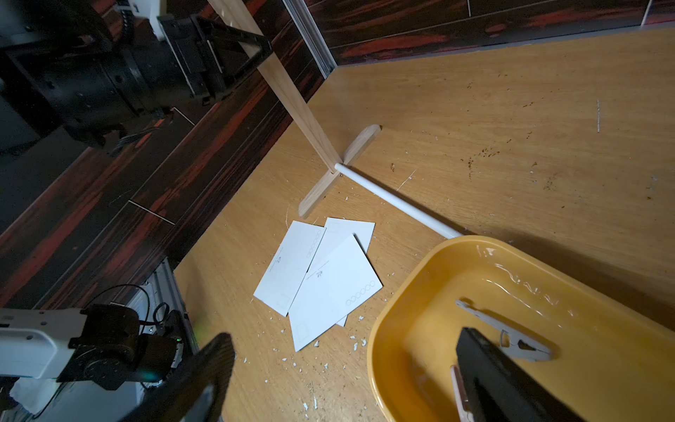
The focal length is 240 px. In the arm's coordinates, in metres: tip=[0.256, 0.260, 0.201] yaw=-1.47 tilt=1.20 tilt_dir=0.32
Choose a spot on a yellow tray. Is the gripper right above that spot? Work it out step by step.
Yellow tray: pixel (608, 372)
Spot straight below the gripper: (438, 385)
Error right in the image ≈ 0.126 m
Error up in the image ≈ 0.003 m
Image right, in the arm's axes = (cos(yaw), sin(yaw)) = (cos(-1.47), sin(-1.47)) = (0.101, -0.995)
Image up, in the arm's axes = (-sin(yaw), cos(yaw)) = (0.995, 0.101)
Move = error right · image right + error up · image up = 0.126 · (0.101, -0.995) + 0.003 · (0.995, 0.101) = (0.016, -0.125) m
Goal = tip + move = (0.256, 0.260) + (0.016, -0.125) = (0.272, 0.135) m
Length of the move = √(0.016² + (-0.125)²) = 0.126 m
Lined up (within 0.02 m)? 0.126 ≥ 0.02, so no
